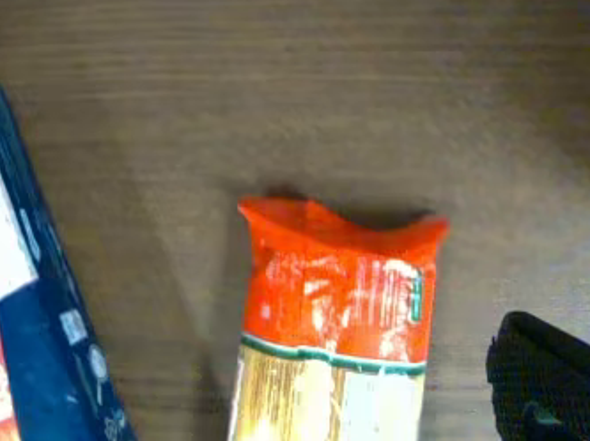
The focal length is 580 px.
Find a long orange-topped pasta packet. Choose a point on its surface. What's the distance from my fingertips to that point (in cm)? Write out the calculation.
Where the fingertips would meet: pixel (204, 347), depth: about 9.5 cm
Long orange-topped pasta packet: pixel (344, 277), depth: about 25.2 cm
Ahead = object depth - fingertip depth = 25.2 - 9.5 = 15.7 cm
Right of the fingertips: about 6.0 cm
Down from the fingertips: about 2.5 cm
Distance = sqrt(ahead^2 + right^2 + down^2) = sqrt(15.7^2 + 6.0^2 + 2.5^2) = 17.0 cm
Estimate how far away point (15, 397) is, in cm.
24.8
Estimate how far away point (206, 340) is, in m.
0.29
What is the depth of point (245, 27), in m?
0.31
